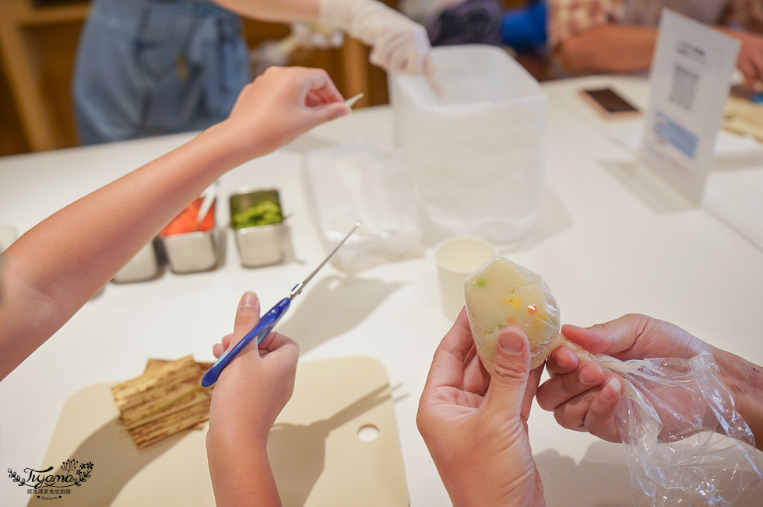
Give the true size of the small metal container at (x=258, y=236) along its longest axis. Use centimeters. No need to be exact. about 9cm
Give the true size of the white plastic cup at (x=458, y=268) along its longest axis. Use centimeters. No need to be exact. about 9cm
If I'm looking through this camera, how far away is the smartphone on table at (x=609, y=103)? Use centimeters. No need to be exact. about 119cm
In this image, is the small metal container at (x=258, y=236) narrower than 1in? no
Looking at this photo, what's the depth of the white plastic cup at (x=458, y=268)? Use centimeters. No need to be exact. about 83cm
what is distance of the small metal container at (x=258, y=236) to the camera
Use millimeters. about 863mm
